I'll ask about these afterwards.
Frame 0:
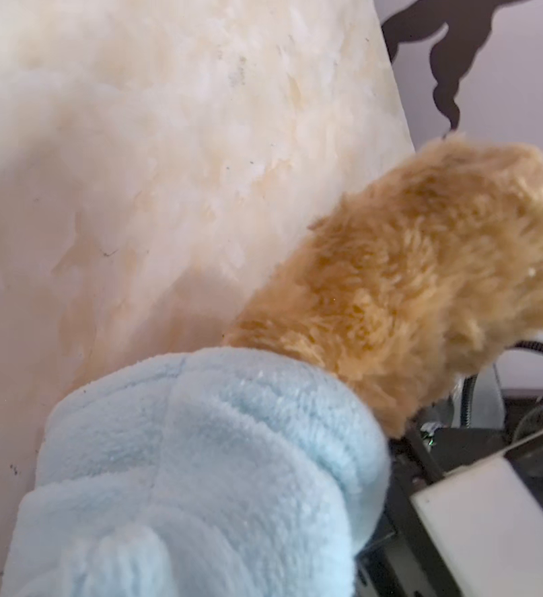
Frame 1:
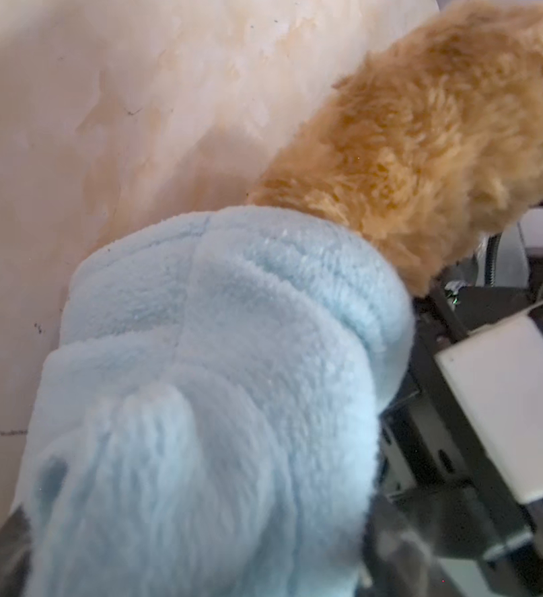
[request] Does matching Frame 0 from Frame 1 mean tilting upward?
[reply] yes
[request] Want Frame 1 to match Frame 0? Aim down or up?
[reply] up
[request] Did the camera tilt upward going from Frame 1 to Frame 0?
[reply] yes
